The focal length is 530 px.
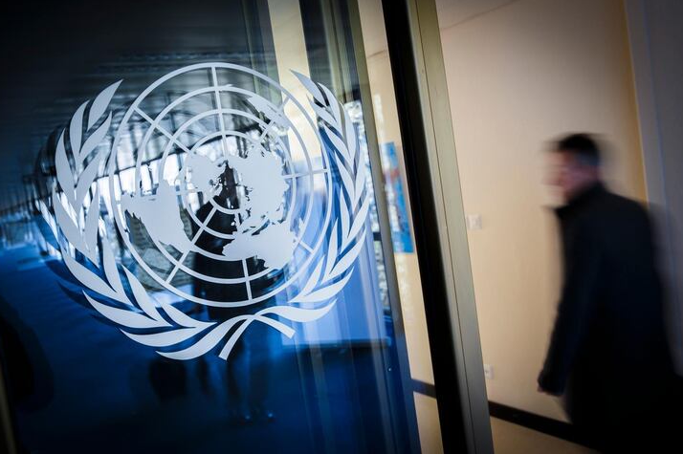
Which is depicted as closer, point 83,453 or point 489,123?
point 83,453

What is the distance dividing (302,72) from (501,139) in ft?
5.93

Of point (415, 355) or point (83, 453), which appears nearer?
point (83, 453)

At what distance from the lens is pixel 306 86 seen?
1121 millimetres

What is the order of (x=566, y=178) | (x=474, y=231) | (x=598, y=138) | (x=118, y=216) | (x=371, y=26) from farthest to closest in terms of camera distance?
(x=474, y=231)
(x=598, y=138)
(x=566, y=178)
(x=371, y=26)
(x=118, y=216)

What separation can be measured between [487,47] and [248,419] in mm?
2147

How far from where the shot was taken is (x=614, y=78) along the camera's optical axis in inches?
92.6

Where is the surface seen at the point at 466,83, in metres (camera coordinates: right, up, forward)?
(0.62, 0.71, 2.62)

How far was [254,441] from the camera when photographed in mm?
1049

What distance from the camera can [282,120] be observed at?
1.07m

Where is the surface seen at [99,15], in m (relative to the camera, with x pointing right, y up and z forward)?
(-0.42, 0.37, 0.89)

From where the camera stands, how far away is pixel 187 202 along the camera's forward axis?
3.09 feet

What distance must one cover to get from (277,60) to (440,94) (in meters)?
0.47

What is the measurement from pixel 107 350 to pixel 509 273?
2336mm

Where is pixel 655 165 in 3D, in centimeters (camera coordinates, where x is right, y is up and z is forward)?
(134, 26, 227)

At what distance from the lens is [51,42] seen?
85 cm

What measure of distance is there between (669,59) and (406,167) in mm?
1556

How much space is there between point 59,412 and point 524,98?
7.86ft

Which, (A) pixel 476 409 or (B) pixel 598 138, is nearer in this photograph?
(A) pixel 476 409

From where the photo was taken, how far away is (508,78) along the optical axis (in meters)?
2.58

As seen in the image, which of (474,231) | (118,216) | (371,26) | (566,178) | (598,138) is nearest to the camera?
(118,216)

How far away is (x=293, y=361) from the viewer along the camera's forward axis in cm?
109

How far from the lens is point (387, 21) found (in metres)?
1.30
